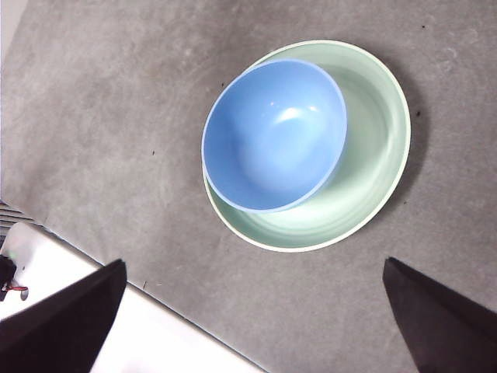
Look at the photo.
The gripper tips — how far from the blue bowl at (275, 131)?
(A) 42 centimetres
(B) 72 centimetres
(C) 122 centimetres
(D) 25 centimetres
D
Checking: how far is the green plate at (373, 158) from my camera right now?
(A) 22 centimetres
(B) 43 centimetres
(C) 31 centimetres
(D) 15 centimetres
C
left or right of the jaws: the green plate at (373, 158)
(A) left
(B) right
B
